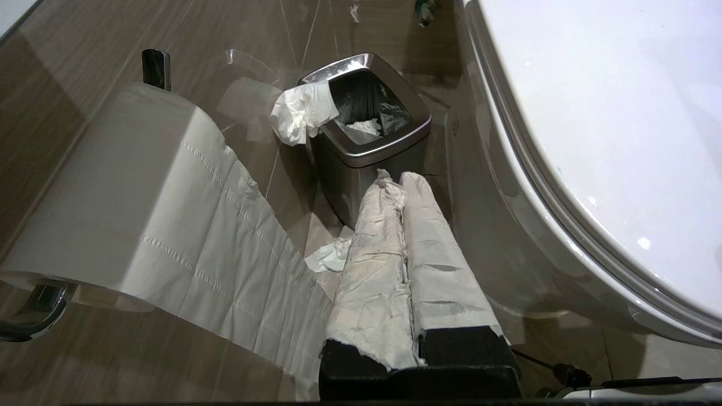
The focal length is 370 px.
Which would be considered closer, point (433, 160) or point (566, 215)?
point (566, 215)

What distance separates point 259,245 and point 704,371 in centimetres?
89.5

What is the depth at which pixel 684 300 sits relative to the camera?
29.0cm

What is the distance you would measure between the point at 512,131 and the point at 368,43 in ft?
2.470

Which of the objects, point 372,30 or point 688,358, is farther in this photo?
point 372,30

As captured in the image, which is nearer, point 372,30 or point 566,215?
point 566,215

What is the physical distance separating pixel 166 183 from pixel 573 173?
0.347 metres

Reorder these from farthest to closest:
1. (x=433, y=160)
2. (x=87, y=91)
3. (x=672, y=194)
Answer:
(x=433, y=160) > (x=672, y=194) > (x=87, y=91)

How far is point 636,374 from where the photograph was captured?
692mm

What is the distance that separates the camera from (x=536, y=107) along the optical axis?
1.284ft

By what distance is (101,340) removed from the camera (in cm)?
25.4

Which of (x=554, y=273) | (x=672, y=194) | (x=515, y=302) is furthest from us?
(x=515, y=302)

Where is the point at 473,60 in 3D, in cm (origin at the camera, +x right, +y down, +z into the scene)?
(15.5, -20.5, 50.2)

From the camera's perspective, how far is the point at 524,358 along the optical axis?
0.713 metres

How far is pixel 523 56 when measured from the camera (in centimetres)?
43.0

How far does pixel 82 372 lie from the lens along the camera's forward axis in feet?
0.788

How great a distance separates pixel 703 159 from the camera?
0.353 meters

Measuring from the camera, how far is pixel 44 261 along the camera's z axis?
0.462ft

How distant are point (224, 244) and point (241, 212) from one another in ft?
0.090

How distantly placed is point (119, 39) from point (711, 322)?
0.492 metres

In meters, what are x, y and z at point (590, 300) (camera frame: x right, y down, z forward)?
(0.238, 0.096, 0.376)

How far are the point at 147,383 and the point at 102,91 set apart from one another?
237 millimetres

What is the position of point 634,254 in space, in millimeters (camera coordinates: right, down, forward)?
(233, 39, 308)
